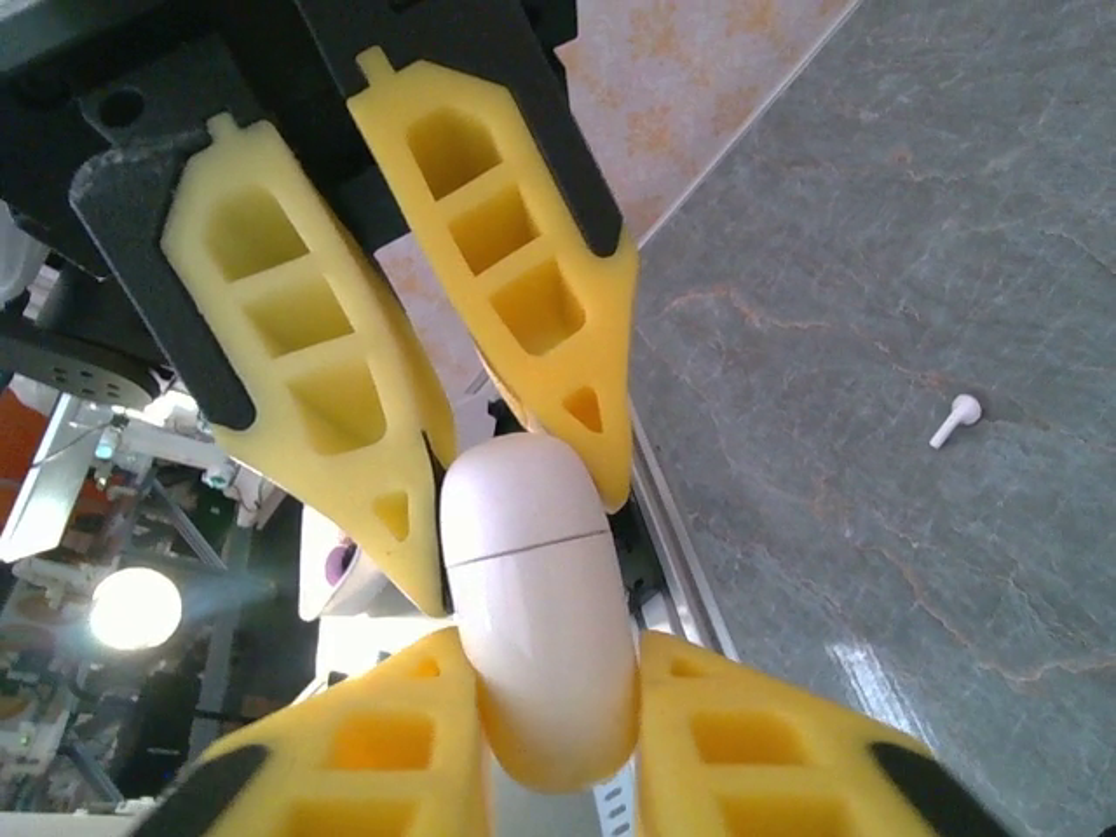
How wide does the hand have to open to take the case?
0.8 inches
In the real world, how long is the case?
1.6 inches
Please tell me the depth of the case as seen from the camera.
3.0 inches
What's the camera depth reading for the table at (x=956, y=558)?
13.8 inches
